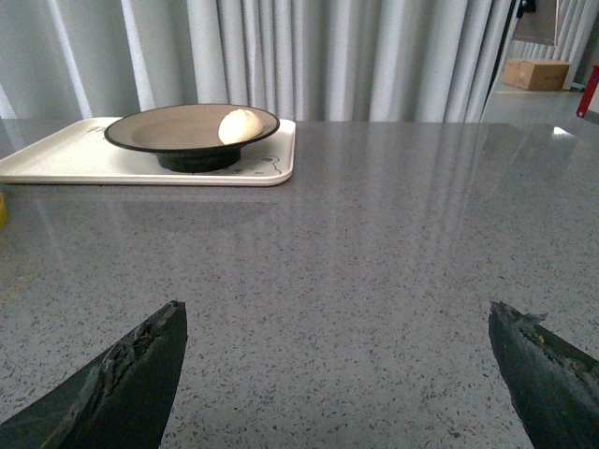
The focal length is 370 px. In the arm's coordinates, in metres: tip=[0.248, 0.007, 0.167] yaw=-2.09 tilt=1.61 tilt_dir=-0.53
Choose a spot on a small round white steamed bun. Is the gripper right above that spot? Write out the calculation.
Small round white steamed bun: at (240, 125)
Where the gripper would land: below the image
Error right in the image ≈ -0.084 m
Error up in the image ≈ 0.394 m
Image right, in the arm's axes = (cos(yaw), sin(yaw)) = (cos(-2.09), sin(-2.09)) = (-0.496, -0.868)
Image up, in the arm's axes = (-sin(yaw), cos(yaw)) = (0.868, -0.496)
Move = error right × image right + error up × image up = -0.084 × (-0.496, -0.868) + 0.394 × (0.868, -0.496) = (0.384, -0.123) m
New position = tip + move = (0.248, 0.007) + (0.384, -0.123) = (0.632, -0.116) m
Length of the move = √(0.384² + (-0.123)²) = 0.403 m
Lined up (within 0.02 m)? 0.403 ≥ 0.02, so no
